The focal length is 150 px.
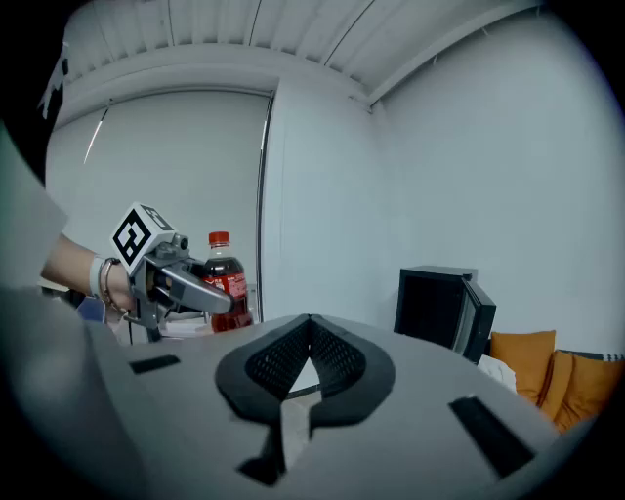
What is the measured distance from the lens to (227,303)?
0.15 metres

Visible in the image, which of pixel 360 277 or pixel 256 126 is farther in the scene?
pixel 256 126

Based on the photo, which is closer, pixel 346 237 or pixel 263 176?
pixel 263 176

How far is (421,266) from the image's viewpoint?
35.17 inches

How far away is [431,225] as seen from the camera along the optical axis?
2.918 ft

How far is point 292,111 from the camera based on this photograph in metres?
0.89

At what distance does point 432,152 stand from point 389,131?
524mm

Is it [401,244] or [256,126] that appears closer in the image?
[401,244]

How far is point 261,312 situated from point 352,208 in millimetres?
929

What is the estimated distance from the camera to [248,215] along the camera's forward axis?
1.22m

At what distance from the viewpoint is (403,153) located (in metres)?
1.03

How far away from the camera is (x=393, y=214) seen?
115.3 centimetres

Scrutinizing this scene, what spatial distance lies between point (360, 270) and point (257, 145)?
1532mm

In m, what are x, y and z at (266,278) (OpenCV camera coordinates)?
(-0.266, 0.175, 0.800)

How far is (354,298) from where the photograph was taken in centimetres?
105.2

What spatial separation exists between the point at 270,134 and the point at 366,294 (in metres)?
1.36

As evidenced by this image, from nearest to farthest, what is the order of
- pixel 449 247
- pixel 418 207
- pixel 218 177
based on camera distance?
1. pixel 449 247
2. pixel 418 207
3. pixel 218 177

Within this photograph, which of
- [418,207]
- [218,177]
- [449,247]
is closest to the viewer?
[449,247]

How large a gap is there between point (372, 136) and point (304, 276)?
1453mm

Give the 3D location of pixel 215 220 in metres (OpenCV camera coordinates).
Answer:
(-0.843, -0.238, 1.123)

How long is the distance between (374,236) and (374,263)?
0.696ft

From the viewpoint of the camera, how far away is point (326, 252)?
97.1 centimetres

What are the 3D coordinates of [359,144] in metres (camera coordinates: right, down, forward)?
(0.410, -0.918, 1.116)
